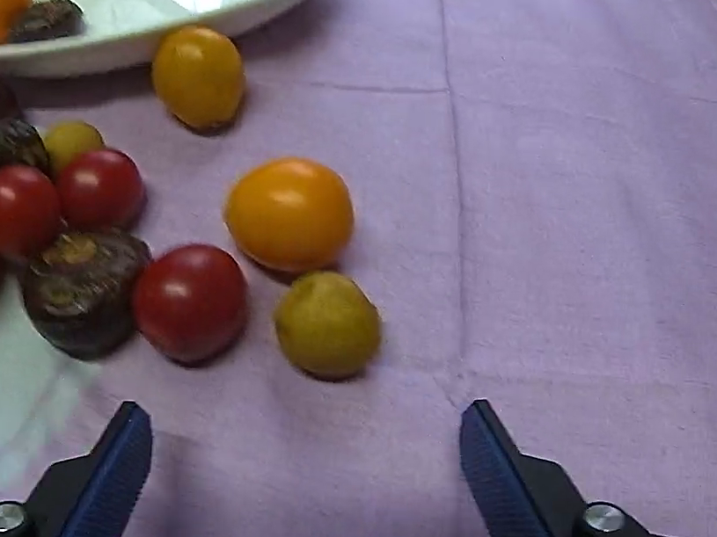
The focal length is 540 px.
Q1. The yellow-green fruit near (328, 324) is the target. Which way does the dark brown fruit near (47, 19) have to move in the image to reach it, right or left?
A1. Right

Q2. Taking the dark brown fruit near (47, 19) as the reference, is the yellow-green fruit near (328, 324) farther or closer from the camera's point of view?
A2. Closer

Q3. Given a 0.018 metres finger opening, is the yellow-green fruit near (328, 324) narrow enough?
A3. No

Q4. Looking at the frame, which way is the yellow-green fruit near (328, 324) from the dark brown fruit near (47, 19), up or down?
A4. Down

